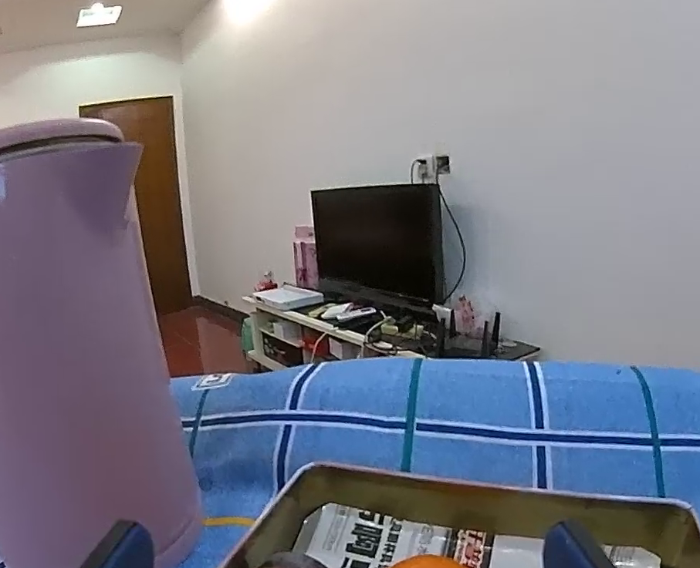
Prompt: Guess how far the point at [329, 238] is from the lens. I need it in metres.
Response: 2.190 metres

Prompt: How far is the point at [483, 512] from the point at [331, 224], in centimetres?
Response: 199.7 centimetres

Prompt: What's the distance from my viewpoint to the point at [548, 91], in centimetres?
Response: 136.0 centimetres

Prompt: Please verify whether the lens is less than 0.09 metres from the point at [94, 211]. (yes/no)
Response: No

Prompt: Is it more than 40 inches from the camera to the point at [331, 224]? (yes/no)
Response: Yes

